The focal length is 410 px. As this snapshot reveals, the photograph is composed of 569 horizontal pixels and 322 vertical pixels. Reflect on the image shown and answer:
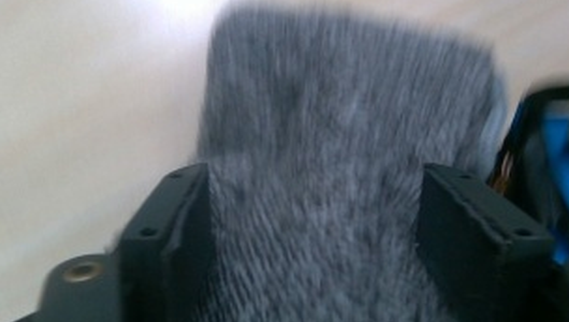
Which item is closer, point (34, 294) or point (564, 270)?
point (564, 270)

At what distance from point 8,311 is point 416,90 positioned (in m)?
0.14

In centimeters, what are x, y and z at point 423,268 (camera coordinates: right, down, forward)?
(3.2, 2.5, 9.4)

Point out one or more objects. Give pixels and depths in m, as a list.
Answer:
- grey cloth (347, 103): 0.109 m

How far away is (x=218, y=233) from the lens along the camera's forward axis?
0.09m

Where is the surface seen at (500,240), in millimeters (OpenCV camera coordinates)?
(35, 13, 66)

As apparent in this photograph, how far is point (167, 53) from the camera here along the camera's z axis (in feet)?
0.57

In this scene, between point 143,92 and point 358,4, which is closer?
point 143,92

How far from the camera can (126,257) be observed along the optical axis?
0.07 m

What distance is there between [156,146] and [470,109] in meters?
0.11

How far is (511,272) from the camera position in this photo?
65 mm

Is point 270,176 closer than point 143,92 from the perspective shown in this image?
Yes

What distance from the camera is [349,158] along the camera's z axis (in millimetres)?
103

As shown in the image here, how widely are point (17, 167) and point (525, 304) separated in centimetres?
15.9

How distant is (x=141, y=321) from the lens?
2.63 inches

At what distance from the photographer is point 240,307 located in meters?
0.09

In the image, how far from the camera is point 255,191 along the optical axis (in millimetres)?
98

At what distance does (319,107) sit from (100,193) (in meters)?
0.09
